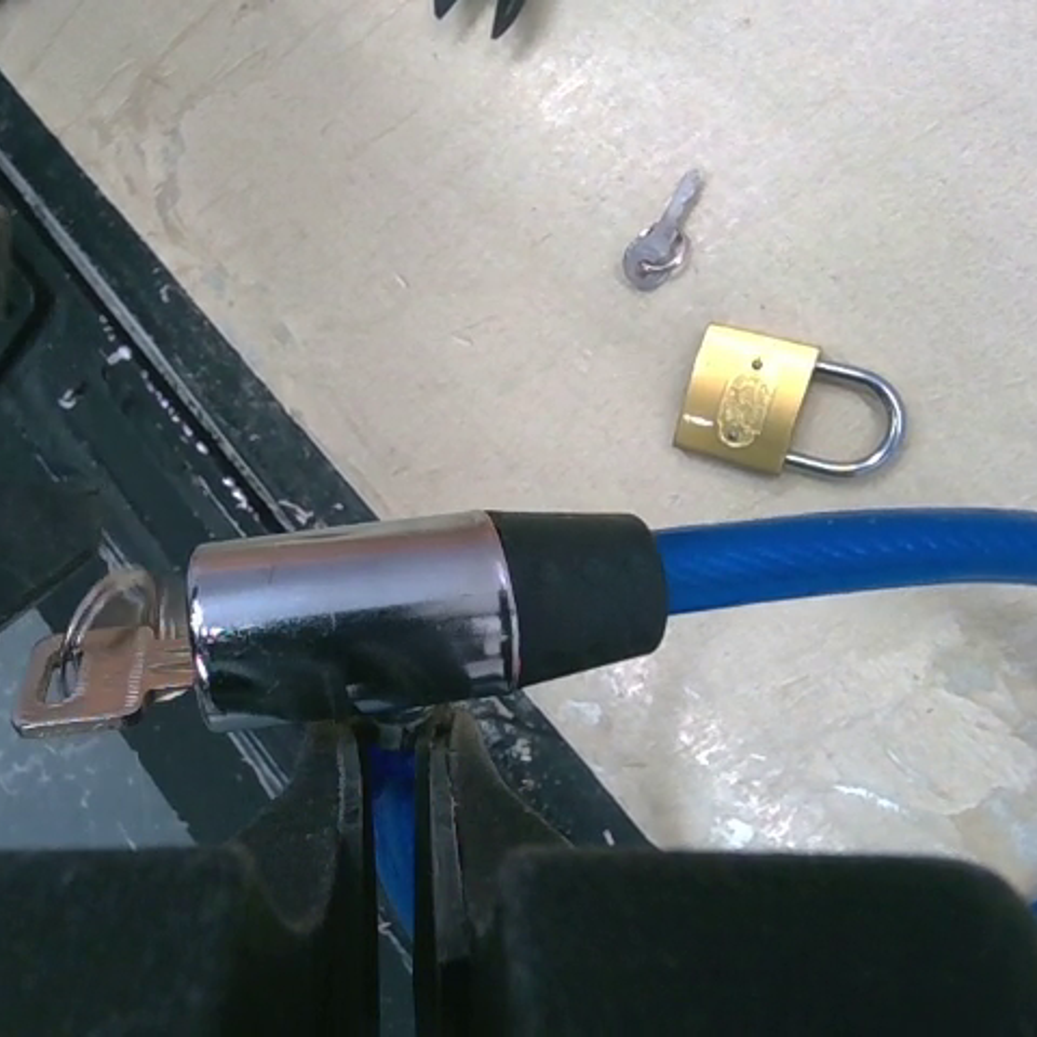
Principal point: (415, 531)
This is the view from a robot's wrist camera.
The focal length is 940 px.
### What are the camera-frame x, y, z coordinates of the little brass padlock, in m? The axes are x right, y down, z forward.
0.094, -0.045, 0.257

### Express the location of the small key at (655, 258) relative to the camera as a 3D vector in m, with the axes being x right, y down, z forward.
0.070, -0.080, 0.274

